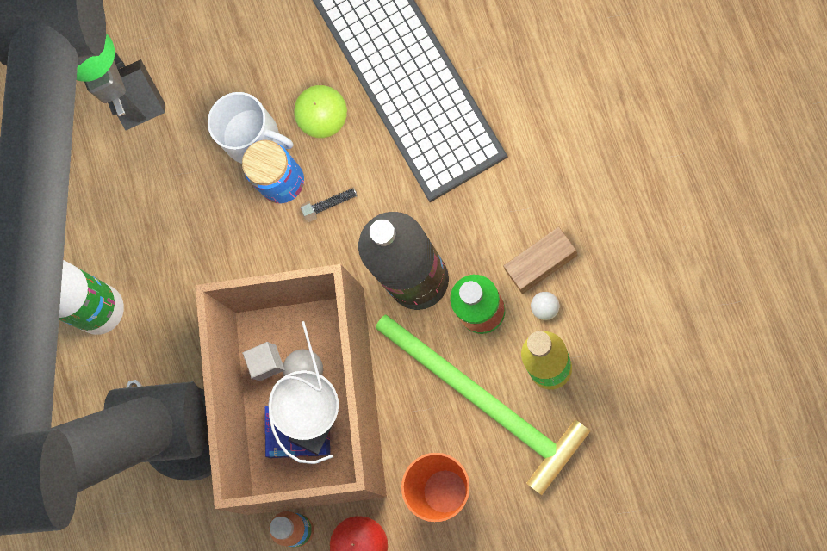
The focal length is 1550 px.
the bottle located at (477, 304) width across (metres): 0.06
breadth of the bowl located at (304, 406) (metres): 0.09
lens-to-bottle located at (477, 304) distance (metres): 2.07
